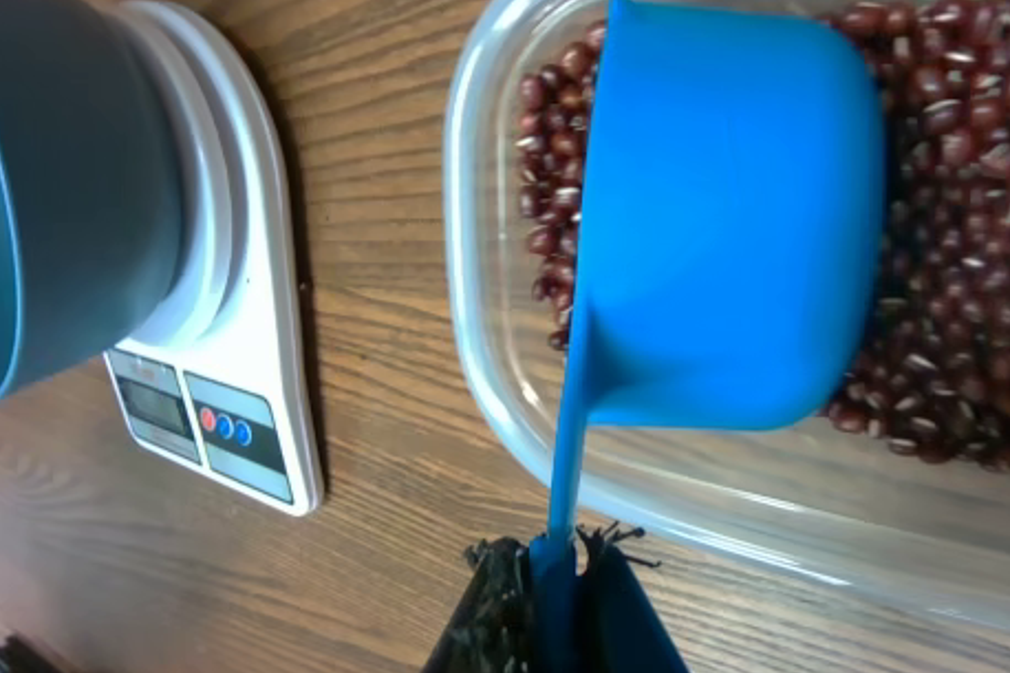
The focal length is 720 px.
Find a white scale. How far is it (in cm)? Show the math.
Location: (208, 365)
Edge pixels: (164, 3), (220, 483)
Span in pixels = sqrt((220 - 164)^2 + (483 - 3)^2) = 483 px
Actual span: about 21.9 cm
Distance from the camera = focal length * actual span / span in pixels = 720 * 21.9 / 483 = 32.6 cm
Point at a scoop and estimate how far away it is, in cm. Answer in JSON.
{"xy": [737, 212], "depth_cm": 11.3}
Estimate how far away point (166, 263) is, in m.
0.270
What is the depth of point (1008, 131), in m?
0.130
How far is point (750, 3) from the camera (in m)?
0.140
